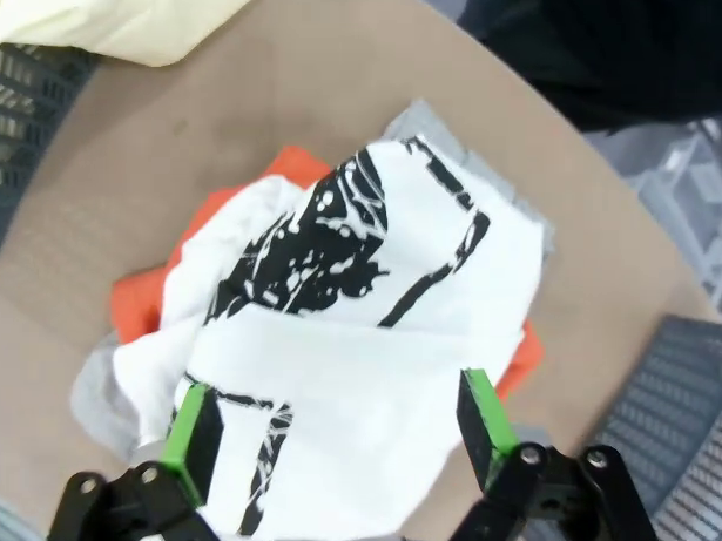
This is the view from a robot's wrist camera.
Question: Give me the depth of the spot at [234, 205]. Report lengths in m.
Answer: 0.221m

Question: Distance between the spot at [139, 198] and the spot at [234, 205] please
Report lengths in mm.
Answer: 101mm

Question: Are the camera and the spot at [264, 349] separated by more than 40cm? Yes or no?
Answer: No

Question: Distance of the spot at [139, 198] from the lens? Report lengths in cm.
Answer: 26.9cm

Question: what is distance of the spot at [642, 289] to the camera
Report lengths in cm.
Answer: 34.2cm

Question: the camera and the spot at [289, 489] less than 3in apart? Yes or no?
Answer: No

